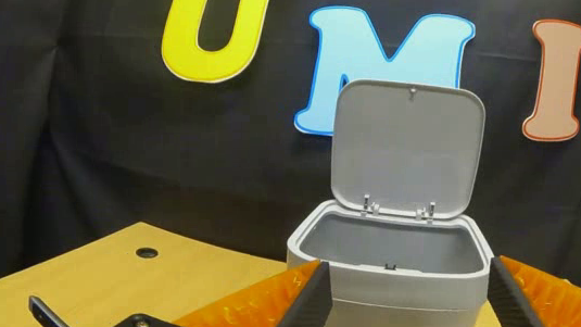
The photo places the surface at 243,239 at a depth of 80.1 cm.
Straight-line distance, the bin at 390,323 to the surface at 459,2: 63.9 cm.
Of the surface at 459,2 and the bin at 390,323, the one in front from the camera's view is the bin at 390,323.
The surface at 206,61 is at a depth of 72.0 cm.
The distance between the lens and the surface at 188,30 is 72.4 cm.
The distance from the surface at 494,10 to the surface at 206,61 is 62.2 cm.
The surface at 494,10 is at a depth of 52.6 cm.
